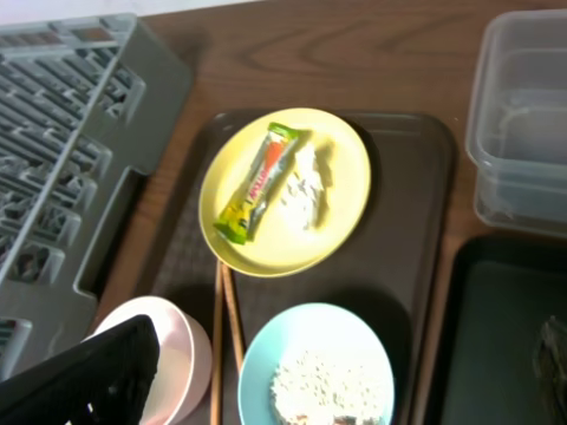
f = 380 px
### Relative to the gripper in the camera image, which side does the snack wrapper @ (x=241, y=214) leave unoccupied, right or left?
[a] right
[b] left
[a] right

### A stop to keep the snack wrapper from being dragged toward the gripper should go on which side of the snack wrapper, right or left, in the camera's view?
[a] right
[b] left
[a] right

